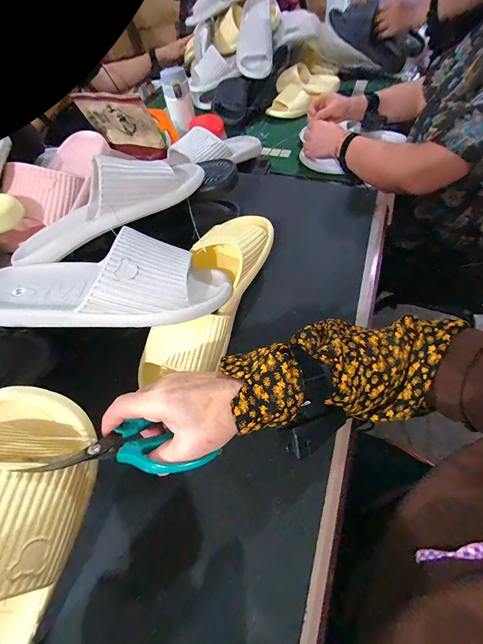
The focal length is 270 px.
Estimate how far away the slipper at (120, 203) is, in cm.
34.6
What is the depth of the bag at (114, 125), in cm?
61.7
